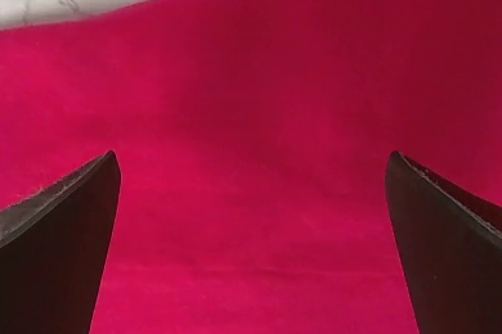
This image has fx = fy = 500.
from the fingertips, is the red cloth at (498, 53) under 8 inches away Yes.
